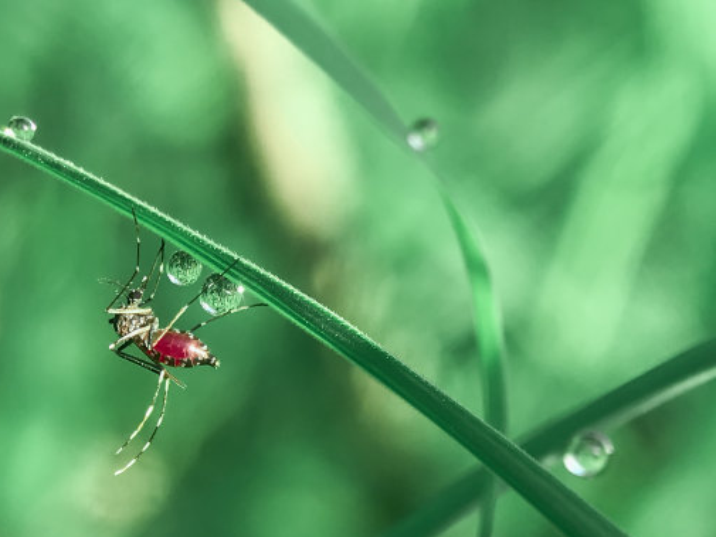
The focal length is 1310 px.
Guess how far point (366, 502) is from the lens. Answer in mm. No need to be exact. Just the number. 61
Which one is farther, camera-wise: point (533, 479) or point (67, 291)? point (67, 291)
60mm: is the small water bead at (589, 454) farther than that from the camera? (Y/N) N
